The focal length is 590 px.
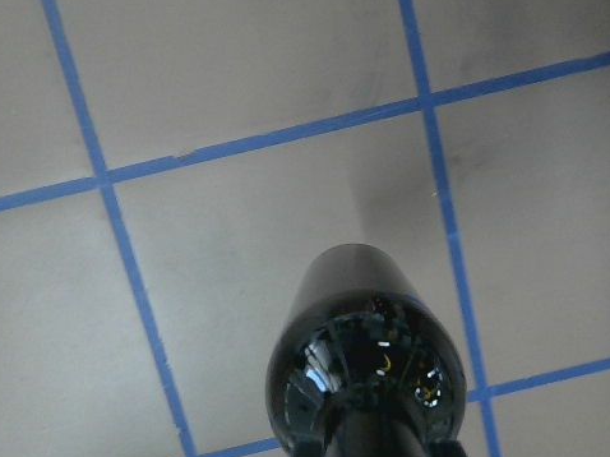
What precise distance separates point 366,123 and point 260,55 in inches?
3.52

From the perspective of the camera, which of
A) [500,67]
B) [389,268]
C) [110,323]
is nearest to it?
[389,268]

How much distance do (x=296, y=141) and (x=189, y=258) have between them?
0.12 meters

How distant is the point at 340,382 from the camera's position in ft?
0.61

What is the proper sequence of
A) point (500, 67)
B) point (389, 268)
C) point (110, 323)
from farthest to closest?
point (110, 323) > point (500, 67) > point (389, 268)

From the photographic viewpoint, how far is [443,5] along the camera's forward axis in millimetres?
421

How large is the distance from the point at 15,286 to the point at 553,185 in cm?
41.6

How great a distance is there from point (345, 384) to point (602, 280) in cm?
35.0

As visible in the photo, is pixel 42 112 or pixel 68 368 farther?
pixel 68 368

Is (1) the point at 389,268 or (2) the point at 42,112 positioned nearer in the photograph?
(1) the point at 389,268

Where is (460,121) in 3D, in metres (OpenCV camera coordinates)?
(0.115, -0.079, 0.435)

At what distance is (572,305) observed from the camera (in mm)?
458

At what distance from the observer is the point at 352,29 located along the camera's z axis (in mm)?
425

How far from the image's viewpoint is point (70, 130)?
1.437ft

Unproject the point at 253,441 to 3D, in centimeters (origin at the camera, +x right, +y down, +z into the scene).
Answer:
(-4.2, 17.4, 47.9)

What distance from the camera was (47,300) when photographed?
18.10 inches

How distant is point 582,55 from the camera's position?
426 millimetres

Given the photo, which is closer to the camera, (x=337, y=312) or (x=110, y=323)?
(x=337, y=312)

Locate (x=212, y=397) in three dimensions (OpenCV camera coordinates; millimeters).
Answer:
(-74, 136, 473)

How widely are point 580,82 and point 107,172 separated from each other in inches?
13.92

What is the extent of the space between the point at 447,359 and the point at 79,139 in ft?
1.11

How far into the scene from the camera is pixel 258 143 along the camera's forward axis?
0.44 metres

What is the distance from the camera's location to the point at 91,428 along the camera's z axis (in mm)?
478
